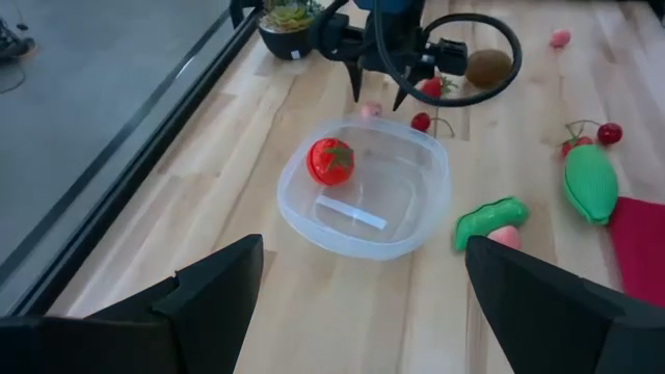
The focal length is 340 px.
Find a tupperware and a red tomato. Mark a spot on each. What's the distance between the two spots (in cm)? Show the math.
Tupperware: pixel (417, 208), depth: about 38.3 cm
Red tomato: pixel (331, 162), depth: about 37.2 cm
Difference across the image: about 10.9 cm
Depth difference = 38.3 - 37.2 = 1.1 cm
Total distance = sqrt(difference across the image^2 + depth difference^2) = sqrt(10.9^2 + 1.1^2) = 11.0 cm
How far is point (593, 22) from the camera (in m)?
0.604
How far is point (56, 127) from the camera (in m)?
1.914
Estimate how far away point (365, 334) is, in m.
0.307
